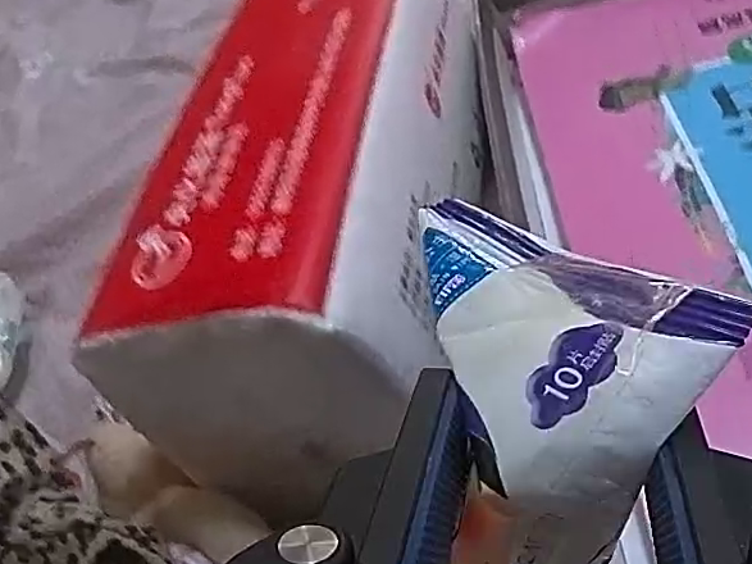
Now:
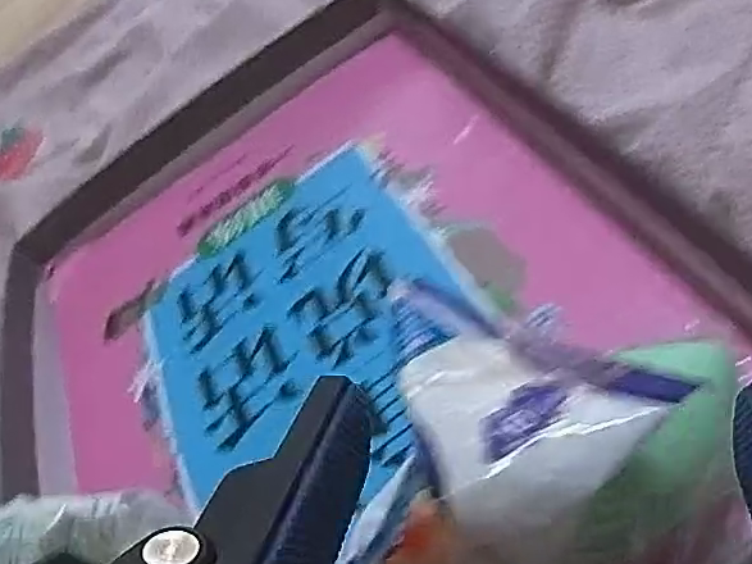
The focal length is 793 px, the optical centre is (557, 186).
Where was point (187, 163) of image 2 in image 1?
out of view
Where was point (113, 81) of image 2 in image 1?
out of view
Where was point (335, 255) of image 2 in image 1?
out of view
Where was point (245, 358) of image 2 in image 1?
out of view
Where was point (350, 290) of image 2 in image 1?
out of view
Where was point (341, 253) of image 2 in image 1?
out of view
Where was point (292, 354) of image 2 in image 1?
out of view
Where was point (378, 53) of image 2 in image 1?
out of view
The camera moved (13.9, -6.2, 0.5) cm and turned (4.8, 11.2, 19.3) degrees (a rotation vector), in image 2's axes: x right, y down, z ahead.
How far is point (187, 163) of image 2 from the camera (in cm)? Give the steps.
Same point in image 1: out of view, so can't triangulate
Estimated depth ~ 33.8 cm
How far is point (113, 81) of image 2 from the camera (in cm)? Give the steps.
Same point in image 1: out of view, so can't triangulate
Estimated depth ~ 47.4 cm
